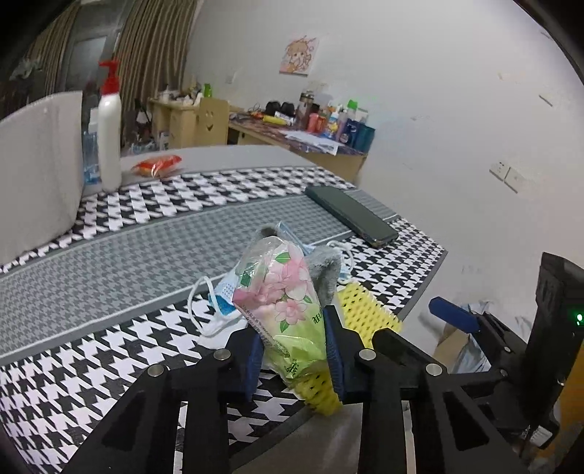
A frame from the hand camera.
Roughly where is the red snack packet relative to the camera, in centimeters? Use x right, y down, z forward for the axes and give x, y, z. (-21.5, -13.9, 29.4)
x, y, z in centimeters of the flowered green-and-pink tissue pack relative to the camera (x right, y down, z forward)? (-0.9, 1.9, 10.1)
